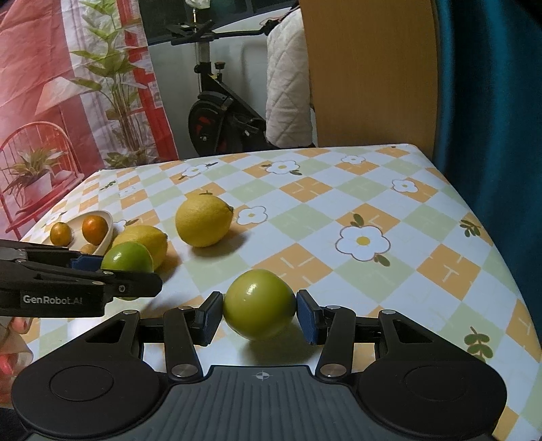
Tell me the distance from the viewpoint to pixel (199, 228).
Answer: 25.4 centimetres
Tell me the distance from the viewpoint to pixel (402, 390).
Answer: 4.4 centimetres
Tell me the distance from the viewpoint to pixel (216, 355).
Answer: 17.8 centimetres
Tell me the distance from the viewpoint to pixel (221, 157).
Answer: 51.5 centimetres
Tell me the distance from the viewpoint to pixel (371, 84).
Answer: 43.6 centimetres
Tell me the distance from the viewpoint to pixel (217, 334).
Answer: 19.3 centimetres
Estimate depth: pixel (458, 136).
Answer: 34.3 centimetres
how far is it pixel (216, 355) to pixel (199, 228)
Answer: 12.9 centimetres
